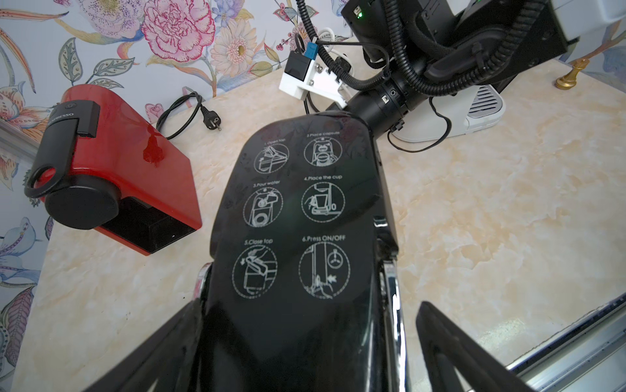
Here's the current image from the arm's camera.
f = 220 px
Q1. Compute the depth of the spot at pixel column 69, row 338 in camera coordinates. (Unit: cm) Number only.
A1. 33.9

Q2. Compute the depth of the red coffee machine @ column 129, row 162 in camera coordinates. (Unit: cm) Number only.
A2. 29.9

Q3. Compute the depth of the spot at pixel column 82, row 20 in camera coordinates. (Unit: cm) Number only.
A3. 42.7

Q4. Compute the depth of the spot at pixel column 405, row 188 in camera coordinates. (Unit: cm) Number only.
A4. 37.1

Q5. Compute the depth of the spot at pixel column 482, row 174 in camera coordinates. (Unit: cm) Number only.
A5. 36.2

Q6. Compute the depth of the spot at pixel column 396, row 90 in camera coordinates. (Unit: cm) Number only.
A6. 22.9

